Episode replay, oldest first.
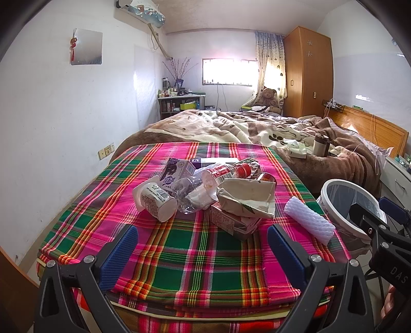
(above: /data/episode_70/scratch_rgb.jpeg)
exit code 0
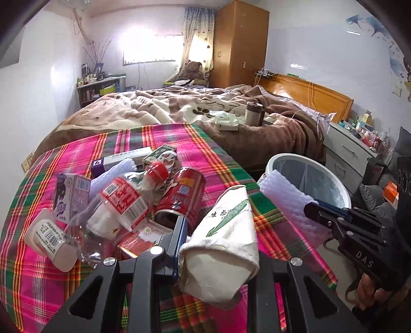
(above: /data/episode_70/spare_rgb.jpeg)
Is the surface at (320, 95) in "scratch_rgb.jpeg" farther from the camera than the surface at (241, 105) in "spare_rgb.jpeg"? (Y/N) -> Y
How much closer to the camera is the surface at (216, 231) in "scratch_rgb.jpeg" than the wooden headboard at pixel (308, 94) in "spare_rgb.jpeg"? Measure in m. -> 0.877 metres
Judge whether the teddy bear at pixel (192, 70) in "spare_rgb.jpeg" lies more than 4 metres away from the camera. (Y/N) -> N
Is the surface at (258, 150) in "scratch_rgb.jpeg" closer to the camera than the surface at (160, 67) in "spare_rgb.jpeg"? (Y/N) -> Y
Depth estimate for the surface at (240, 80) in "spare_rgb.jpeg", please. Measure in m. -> approx. 1.785 metres
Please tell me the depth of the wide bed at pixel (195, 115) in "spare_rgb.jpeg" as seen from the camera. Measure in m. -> approx. 0.742 metres
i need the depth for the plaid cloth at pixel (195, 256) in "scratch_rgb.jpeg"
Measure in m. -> approx. 0.198 metres
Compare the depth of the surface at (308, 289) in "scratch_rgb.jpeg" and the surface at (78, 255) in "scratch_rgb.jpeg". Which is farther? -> the surface at (78, 255) in "scratch_rgb.jpeg"
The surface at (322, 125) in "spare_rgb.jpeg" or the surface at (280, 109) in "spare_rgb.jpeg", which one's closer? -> the surface at (322, 125) in "spare_rgb.jpeg"
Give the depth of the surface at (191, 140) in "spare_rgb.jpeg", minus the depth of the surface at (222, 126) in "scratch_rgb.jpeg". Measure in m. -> -0.620 metres
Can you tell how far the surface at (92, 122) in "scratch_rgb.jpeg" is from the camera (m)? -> approx. 1.072 metres
